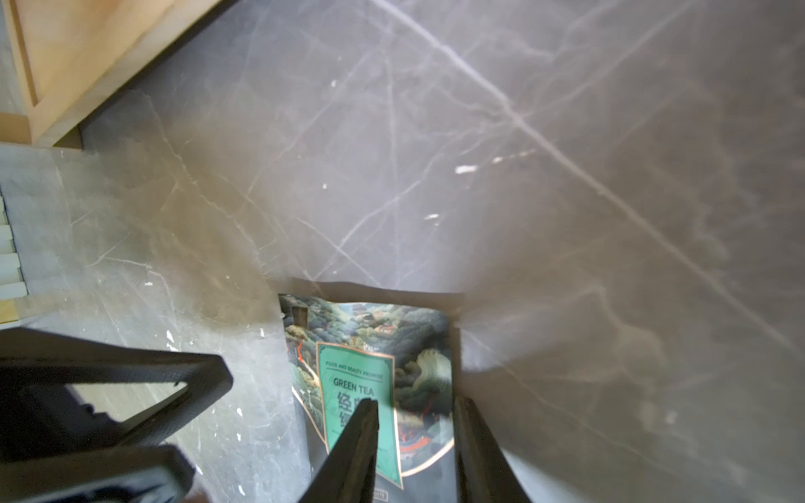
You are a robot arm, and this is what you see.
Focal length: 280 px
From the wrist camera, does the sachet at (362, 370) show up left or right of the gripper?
From what I can see, left.
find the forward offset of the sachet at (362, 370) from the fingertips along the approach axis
I'd say 0.022 metres.
